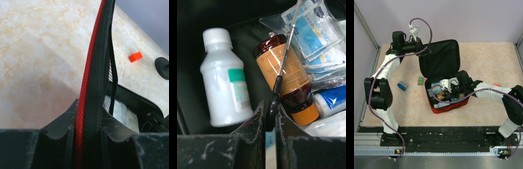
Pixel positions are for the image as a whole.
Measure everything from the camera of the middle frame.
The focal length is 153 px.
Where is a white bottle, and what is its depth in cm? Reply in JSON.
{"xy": [224, 81], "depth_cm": 14.8}
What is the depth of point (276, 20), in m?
0.19
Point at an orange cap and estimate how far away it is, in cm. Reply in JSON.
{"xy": [305, 114], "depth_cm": 15.6}
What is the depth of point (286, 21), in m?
0.18
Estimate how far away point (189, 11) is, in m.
0.14
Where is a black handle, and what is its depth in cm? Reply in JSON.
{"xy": [277, 84], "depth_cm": 13.0}
